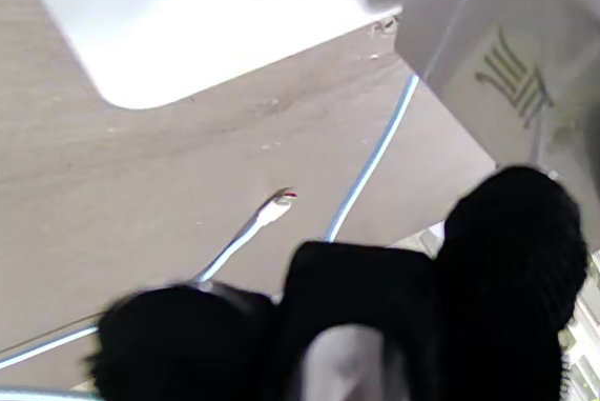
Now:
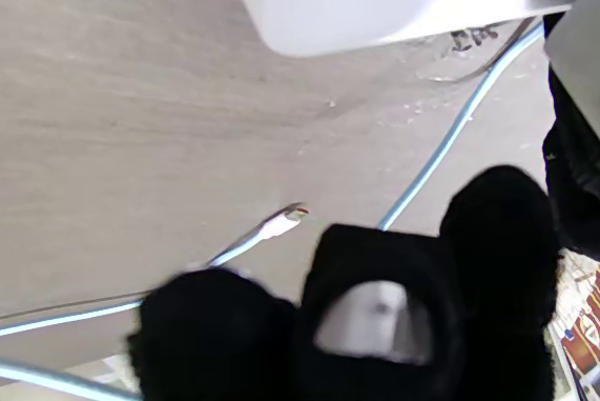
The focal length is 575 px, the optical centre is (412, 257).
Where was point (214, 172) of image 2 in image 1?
[186, 181]
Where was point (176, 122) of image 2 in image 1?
[127, 151]
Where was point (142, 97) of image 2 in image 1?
[84, 139]
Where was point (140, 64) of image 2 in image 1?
[68, 116]
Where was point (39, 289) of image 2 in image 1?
[68, 306]
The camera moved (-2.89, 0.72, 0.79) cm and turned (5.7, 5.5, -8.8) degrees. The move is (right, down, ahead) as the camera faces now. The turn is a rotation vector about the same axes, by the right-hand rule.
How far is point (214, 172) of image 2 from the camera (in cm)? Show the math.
Match in image 1: (186, 181)
Lens distortion: small
With the camera's turn undone = (186, 181) rotated by (-5.7, -5.5, 8.8) degrees = (133, 198)
Shift in x = 133 - 214 = -81 px
Pixels from centre = 133 - 412 = -279 px
Depth = (focal length · move right - pixels from centre · move ahead) / shift = (575 · (-2.89) - (-279) · 0.79) / (-81) = (-1661.75 - (-220.41)) / (-81) = -1441.34 / (-81) = 17.8 cm
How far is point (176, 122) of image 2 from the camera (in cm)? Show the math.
Match in image 1: (127, 151)
Lens distortion: small
With the camera's turn undone = (127, 151) rotated by (-5.7, -5.5, 8.8) degrees = (77, 157)
Shift in x = 77 - 176 = -99 px
Pixels from centre = 77 - 412 = -335 px
Depth = (focal length · move right - pixels from centre · move ahead) / shift = (575 · (-2.89) - (-335) · 0.79) / (-99) = (-1661.75 - (-264.65)) / (-99) = -1397.1 / (-99) = 14.1 cm
